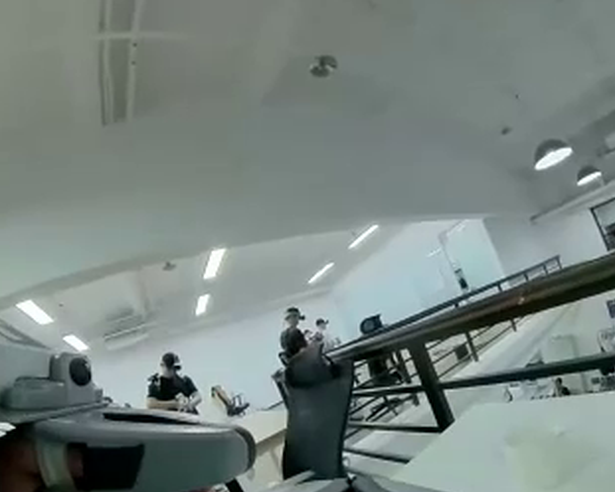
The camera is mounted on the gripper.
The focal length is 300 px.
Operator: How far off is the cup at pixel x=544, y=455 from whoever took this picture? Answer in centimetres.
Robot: The cup at pixel x=544, y=455 sits about 24.4 cm away.
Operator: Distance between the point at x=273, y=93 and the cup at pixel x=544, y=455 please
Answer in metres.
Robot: About 3.284 m.
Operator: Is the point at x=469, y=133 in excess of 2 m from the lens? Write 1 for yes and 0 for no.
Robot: 1
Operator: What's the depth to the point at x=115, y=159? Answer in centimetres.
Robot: Close to 236.0 cm.
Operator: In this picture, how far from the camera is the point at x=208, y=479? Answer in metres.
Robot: Depth: 0.108 m.
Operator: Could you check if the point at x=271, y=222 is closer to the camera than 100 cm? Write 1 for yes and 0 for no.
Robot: 0
